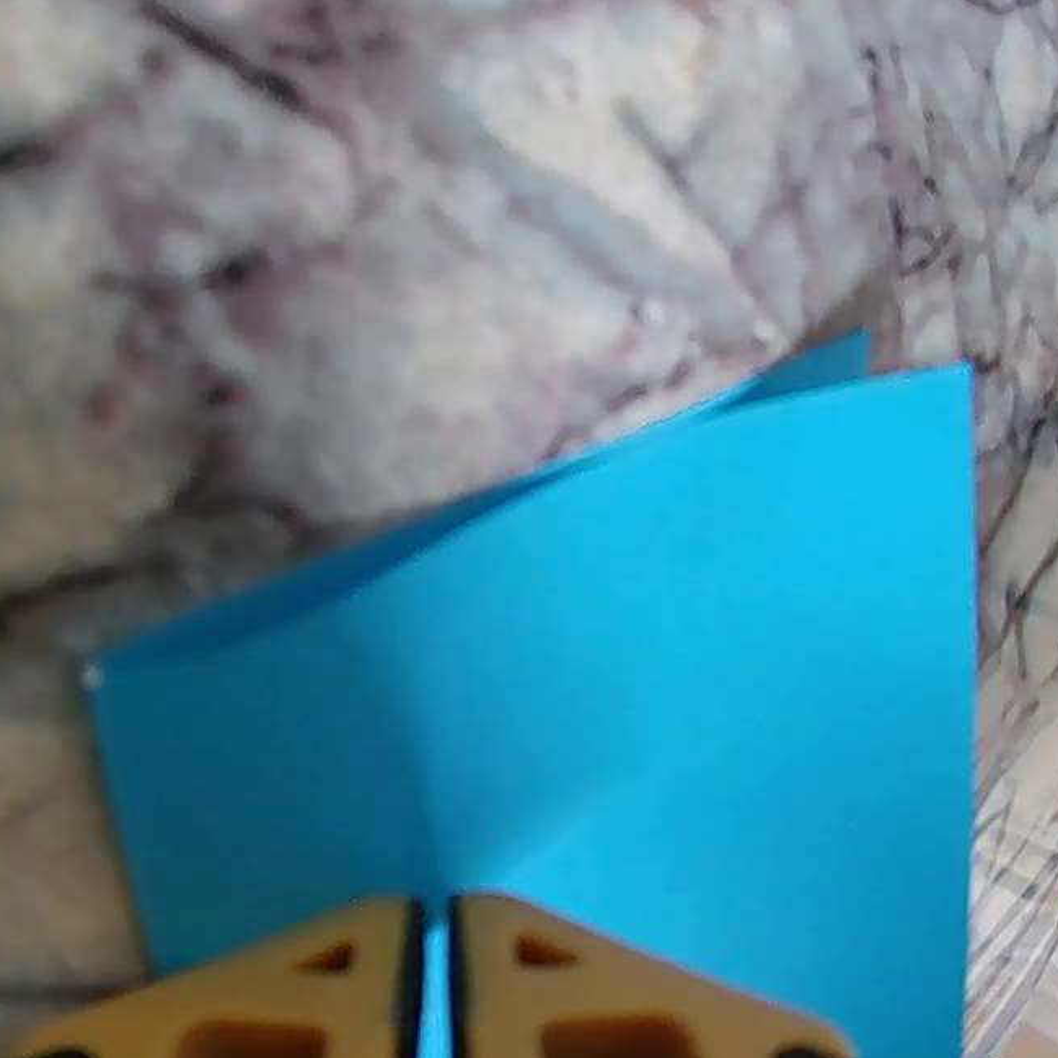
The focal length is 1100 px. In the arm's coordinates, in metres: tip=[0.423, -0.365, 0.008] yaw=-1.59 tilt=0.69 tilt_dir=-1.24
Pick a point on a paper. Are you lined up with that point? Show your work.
Paper: pixel (657, 690)
Where the gripper would land if lowered straight down: (375, 896)
Gap right in the image ≈ 0.032 m
Gap up in the image ≈ 0.014 m
Image right, in the arm's axes = (cos(yaw), sin(yaw)) = (cos(-1.59), sin(-1.59)) = (-0.019, -1.000)
Image up, in the arm's axes = (-sin(yaw), cos(yaw)) = (1.000, -0.019)
Move = gap right × image right + gap up × image up = 0.032 × (-0.019, -1.000) + 0.014 × (1.000, -0.019) = (0.013, -0.032) m
New position = tip + move = (0.423, -0.365) + (0.013, -0.032) = (0.436, -0.397) m
Length of the move = √(0.013² + (-0.032)²) = 0.035 m
Lined up (within 0.02 m)? 0.035 ≥ 0.02, so no
